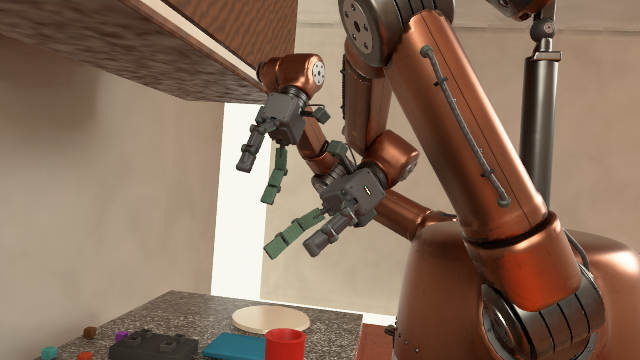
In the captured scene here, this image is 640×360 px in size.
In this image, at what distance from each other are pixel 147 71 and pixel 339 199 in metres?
0.793

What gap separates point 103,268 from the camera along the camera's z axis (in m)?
1.963

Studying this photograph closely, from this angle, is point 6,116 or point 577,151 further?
point 577,151

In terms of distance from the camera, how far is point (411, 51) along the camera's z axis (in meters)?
0.479

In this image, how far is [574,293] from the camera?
494 millimetres

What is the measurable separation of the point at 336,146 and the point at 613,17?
4.570 meters

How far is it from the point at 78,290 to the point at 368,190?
153.9 centimetres

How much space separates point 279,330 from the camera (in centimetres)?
115.9

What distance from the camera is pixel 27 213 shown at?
60.31 inches

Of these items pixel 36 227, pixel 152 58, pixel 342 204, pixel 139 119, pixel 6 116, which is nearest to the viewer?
pixel 342 204

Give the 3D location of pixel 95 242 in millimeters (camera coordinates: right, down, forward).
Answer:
(-912, 254, 1896)

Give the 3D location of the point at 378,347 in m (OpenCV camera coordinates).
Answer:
(0.500, 1.432, 3.989)

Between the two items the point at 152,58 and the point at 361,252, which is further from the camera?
the point at 361,252

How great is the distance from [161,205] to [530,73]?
204.5 cm

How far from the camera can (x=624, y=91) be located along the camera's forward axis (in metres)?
4.539

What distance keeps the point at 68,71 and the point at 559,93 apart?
4446 millimetres

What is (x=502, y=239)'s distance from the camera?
48.7cm

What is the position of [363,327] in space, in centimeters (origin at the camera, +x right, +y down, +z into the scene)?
(41.7, 141.6, 447.9)

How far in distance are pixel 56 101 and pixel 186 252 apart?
4.380 feet

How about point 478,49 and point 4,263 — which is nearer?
point 4,263

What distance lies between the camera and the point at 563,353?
55.0 centimetres

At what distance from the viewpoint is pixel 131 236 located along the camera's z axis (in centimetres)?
215.5

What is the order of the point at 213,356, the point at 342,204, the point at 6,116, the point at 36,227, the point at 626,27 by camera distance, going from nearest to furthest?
the point at 342,204 < the point at 213,356 < the point at 6,116 < the point at 36,227 < the point at 626,27
